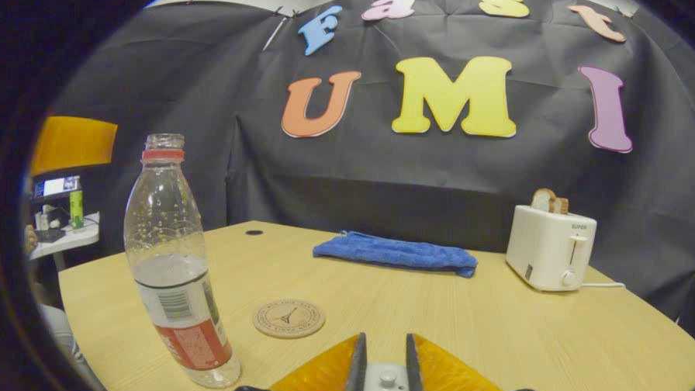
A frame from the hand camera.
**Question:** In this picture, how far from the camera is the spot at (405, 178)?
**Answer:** 26.2 in.

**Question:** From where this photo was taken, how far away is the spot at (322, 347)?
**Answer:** 8.4 in.

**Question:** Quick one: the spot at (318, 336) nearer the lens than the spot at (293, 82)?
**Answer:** Yes.

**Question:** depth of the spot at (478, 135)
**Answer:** 22.4 in.

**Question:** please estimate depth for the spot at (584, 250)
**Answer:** 10.4 in.

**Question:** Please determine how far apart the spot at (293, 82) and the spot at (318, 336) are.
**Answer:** 40.7 in.

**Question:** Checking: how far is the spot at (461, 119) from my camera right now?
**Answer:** 23.4 in.

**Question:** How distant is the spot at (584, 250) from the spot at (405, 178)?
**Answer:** 19.4 in.

